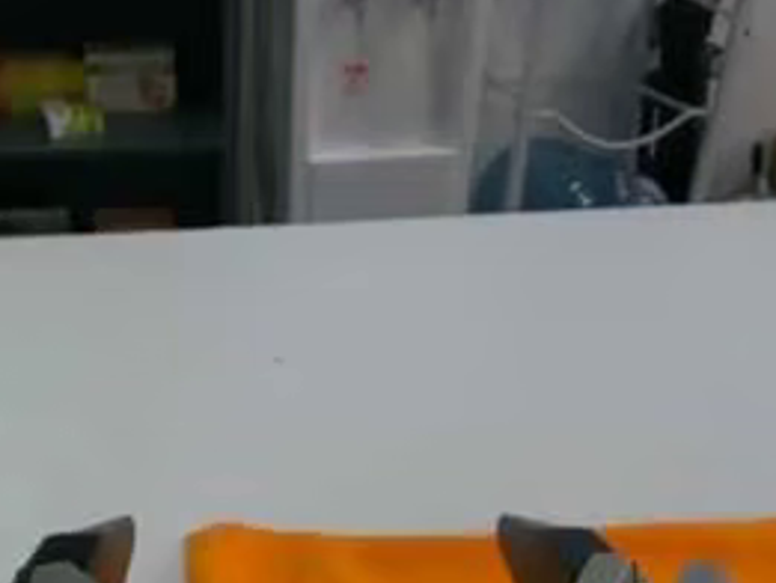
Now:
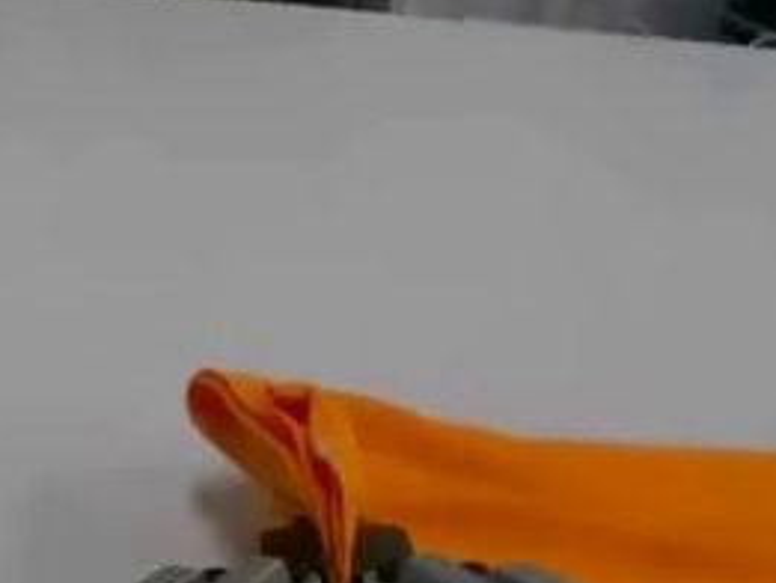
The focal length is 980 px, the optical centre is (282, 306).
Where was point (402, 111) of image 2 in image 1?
[252, 392]
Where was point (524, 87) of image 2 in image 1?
[413, 320]
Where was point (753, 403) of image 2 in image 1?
out of view
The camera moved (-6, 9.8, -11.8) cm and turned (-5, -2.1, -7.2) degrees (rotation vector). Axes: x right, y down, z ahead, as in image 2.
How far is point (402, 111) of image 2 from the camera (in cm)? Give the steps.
Match in image 1: (252, 392)
Lens distortion: small
Corrected for the turn = (252, 392) rotated by (5, 2.1, 7.2) degrees = (283, 304)
Shift in y = 304 - 111 = 193 px
Pixels from centre = 304 - 306 = -2 px
Depth = (focal length * move down - pixels from centre * move ahead) / shift = (980 * 9.8 - (-2) * (-11.8)) / 193 = (9604 - 23.6) / 193 = 9580.4 / 193 = 49.6 cm
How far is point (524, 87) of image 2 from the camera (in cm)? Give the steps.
Match in image 1: (413, 320)
Lens distortion: small
Corrected for the turn = (413, 320) rotated by (5, 2.1, 7.2) degrees = (453, 253)
Shift in y = 253 - 87 = 166 px
Pixels from centre = 253 - 306 = -53 px
Depth = (focal length * move down - pixels from centre * move ahead) / shift = (980 * 9.8 - (-53) * (-11.8)) / 166 = (9604 - 625.4) / 166 = 8978.6 / 166 = 54.1 cm
